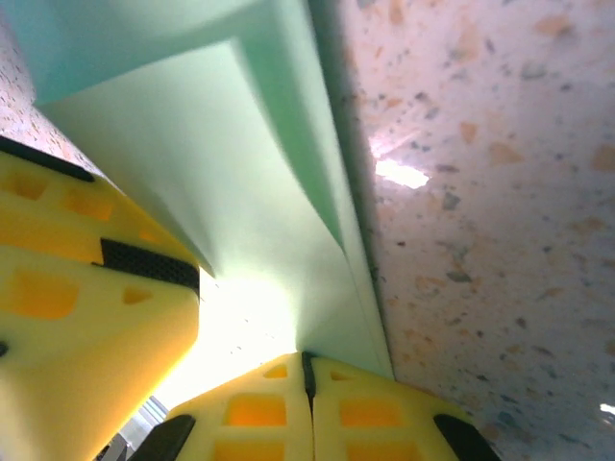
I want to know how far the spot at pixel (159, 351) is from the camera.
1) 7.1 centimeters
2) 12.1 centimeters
1)
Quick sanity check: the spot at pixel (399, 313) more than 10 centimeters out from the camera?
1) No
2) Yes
1)
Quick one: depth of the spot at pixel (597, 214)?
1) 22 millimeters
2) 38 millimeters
2)
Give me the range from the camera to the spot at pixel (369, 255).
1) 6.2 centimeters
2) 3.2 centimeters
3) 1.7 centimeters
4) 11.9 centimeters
1)
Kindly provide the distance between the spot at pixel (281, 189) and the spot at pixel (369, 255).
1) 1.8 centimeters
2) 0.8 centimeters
1)
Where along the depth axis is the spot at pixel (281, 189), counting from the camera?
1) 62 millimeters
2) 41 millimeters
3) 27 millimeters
1)
